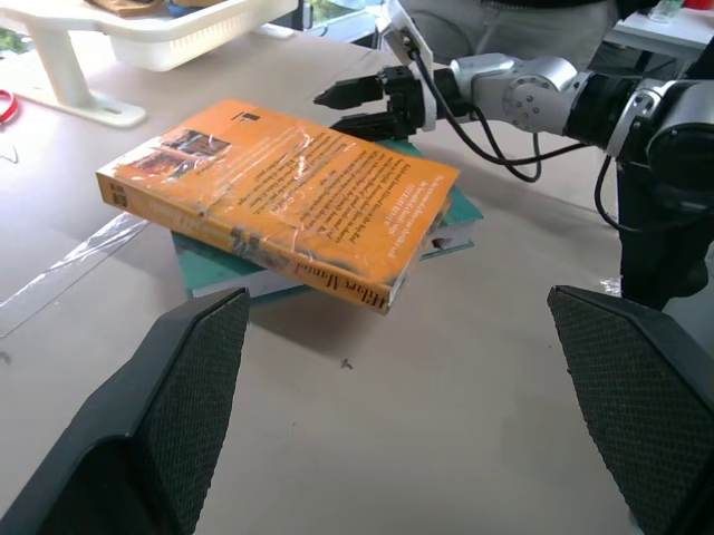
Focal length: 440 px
the teal book seen at (452, 220) distance from lens ... 35.3 centimeters.
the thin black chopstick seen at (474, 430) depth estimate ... Thin black chopstick not visible.
pixel (692, 142) camera distance ... 30.8 centimeters.
pixel (118, 41) range from camera ... 43.8 centimeters.
